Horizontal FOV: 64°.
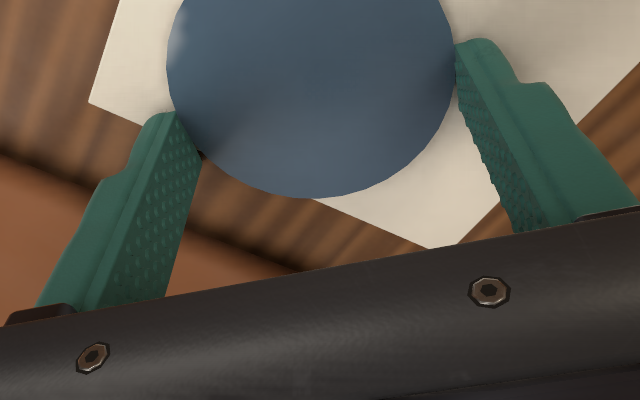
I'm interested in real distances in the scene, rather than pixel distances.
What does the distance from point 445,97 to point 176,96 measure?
0.076m

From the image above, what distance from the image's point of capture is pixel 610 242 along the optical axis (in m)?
0.060

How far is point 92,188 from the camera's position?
0.169 meters

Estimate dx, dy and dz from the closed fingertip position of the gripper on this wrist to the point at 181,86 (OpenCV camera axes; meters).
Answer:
(-0.038, -0.005, -0.007)

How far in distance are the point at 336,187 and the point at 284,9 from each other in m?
0.059

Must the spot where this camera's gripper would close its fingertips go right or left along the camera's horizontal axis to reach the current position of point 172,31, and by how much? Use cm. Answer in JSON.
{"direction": "left", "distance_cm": 3.8}

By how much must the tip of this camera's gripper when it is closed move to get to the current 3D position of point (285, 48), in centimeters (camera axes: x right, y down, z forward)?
(-0.9, -1.3, -1.4)

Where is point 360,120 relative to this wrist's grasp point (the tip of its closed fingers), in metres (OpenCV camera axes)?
(0.012, 0.004, 0.000)

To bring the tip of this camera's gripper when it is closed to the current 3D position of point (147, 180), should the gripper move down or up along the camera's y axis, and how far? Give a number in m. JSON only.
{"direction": "down", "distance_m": 0.022}

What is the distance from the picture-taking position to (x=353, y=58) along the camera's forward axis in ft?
0.454

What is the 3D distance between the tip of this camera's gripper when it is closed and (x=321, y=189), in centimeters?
2.9

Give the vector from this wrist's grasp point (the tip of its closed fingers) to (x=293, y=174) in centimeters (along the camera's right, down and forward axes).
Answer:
(-0.8, 1.9, 1.2)

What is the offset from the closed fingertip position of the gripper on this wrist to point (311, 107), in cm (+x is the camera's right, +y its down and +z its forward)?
(-0.2, 0.0, -0.3)

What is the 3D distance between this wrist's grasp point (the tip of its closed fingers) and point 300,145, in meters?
0.013

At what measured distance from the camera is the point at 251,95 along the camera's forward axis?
5.71 inches

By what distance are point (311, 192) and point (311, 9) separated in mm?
59

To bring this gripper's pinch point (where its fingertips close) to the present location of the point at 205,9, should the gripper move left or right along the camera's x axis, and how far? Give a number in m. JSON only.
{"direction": "left", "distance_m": 0.028}

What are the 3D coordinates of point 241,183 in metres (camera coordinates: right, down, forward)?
(-0.026, -0.005, 0.168)

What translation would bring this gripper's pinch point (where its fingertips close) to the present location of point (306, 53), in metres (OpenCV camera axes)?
(-0.003, -0.012, -0.013)

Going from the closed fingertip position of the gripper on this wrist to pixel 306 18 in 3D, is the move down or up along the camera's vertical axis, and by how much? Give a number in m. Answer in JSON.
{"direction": "up", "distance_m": 0.020}
